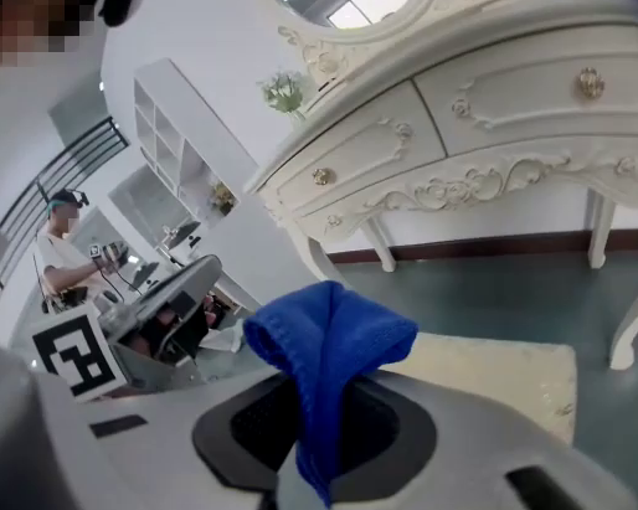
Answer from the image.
Estimate, in the real 3D scene, the distance from pixel <154, 256> to pixel <255, 128>. Measure in millimeters.
Answer: 2266
Distance from camera: which is greater, pixel <440, 333> or pixel <417, 292>?
Answer: pixel <417, 292>
Need depth of pixel <427, 272> from the camera. Measure in millimeters.
Answer: 849
How far back from the lens is pixel <154, 256>? Measure in millimeters.
Answer: 2016
